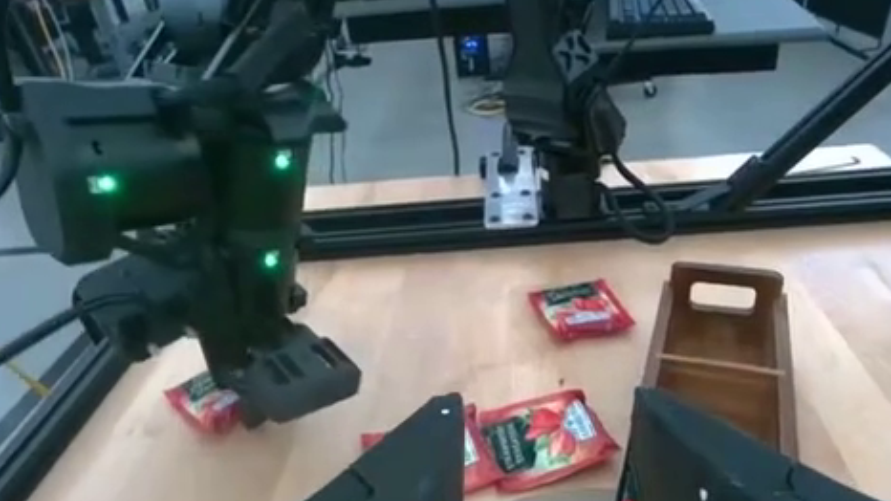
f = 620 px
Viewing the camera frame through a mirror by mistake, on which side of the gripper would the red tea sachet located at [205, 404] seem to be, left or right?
Right.
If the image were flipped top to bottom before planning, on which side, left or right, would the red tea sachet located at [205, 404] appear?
Left.
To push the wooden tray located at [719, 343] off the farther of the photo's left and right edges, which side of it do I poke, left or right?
Right.
